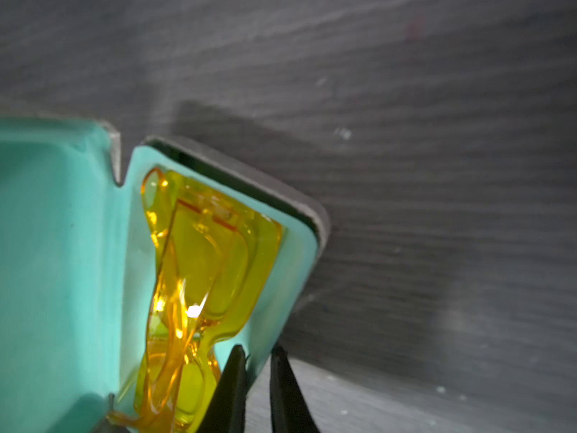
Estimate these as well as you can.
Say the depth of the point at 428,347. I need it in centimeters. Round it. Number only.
8
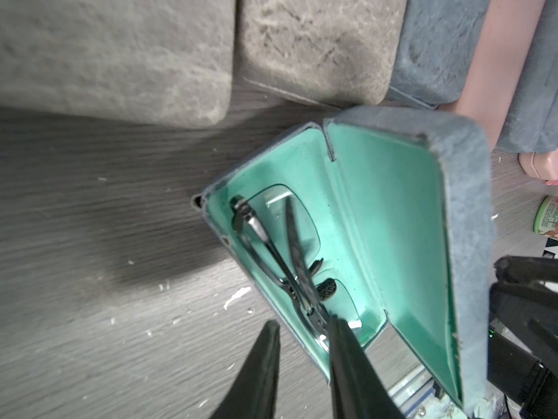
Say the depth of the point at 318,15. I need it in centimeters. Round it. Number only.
7
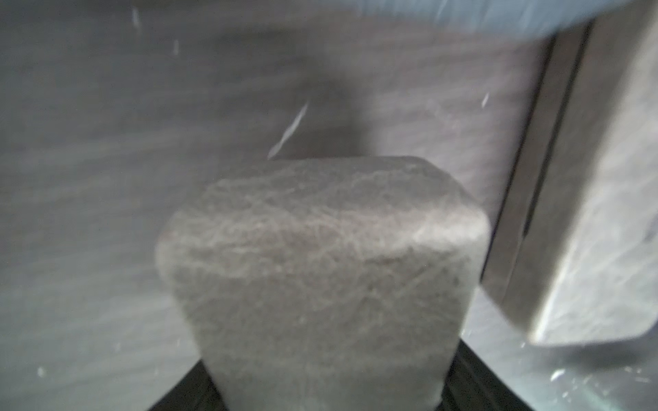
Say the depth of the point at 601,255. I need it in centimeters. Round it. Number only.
8
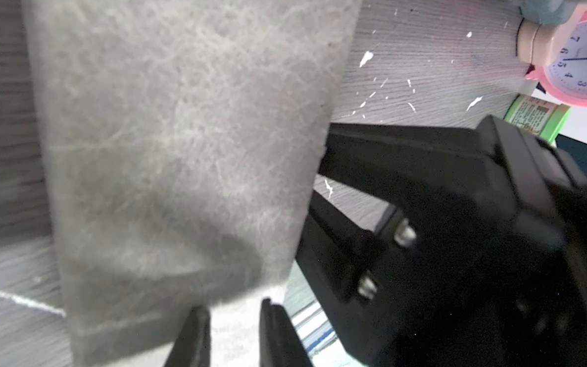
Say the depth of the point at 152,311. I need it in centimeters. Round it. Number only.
9
